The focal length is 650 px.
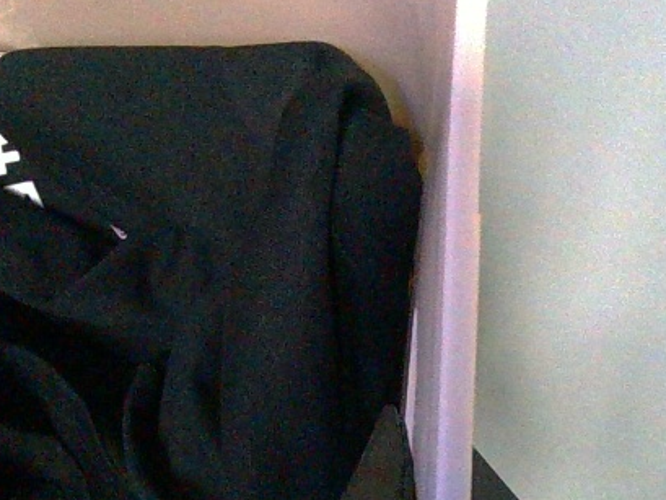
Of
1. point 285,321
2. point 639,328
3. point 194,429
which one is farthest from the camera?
point 639,328

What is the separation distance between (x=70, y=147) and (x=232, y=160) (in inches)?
2.56

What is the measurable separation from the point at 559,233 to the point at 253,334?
7.88 inches

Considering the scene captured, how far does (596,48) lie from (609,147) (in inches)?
1.92

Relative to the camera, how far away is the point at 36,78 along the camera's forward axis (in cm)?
22.8

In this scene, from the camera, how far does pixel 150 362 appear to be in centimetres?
22.6

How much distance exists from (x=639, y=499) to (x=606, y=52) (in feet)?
0.666

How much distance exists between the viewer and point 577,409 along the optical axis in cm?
28.1

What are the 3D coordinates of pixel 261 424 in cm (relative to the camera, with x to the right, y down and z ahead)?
(-1.4, 3.5, 12.9)

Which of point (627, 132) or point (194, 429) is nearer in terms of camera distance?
point (194, 429)

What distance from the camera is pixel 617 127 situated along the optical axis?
0.300m

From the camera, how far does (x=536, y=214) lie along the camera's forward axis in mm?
299

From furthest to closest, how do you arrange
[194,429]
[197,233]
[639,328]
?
1. [639,328]
2. [197,233]
3. [194,429]

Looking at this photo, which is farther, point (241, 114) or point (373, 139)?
point (241, 114)

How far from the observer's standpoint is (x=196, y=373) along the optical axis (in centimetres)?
18.1

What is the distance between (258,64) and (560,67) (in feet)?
0.569

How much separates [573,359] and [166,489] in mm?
189

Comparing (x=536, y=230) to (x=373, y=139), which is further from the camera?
(x=536, y=230)

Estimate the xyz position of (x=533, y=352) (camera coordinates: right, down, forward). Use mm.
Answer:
(90, 46, 288)

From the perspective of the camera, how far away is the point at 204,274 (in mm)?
212

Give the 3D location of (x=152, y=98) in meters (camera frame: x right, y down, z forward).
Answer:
(-0.059, -0.049, 0.215)

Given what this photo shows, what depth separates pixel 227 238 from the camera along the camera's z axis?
0.206 m

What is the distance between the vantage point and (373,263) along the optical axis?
150 mm
